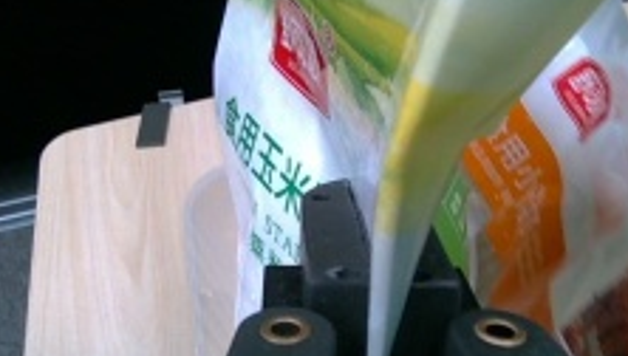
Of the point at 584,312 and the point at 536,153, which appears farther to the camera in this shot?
the point at 584,312

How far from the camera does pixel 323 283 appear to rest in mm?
77

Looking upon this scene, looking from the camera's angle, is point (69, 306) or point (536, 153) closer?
point (536, 153)

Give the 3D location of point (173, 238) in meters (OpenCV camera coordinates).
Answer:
(-0.090, 0.039, 0.392)

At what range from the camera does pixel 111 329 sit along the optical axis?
355 millimetres

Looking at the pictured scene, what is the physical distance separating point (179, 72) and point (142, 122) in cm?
58.9

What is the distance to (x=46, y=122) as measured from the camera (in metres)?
1.052

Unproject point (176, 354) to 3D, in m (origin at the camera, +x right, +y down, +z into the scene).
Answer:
(-0.077, 0.099, 0.341)

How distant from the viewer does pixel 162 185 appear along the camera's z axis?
422 millimetres

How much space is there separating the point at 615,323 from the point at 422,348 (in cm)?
22.0

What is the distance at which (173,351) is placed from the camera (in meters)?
0.342

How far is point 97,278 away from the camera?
1.239ft

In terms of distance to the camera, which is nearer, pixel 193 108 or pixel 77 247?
pixel 77 247

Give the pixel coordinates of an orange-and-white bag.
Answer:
[601, 185]

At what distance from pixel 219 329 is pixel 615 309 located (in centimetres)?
19.6

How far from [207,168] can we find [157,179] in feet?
0.119

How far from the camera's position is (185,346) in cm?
34.4

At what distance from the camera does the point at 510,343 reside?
0.226 feet
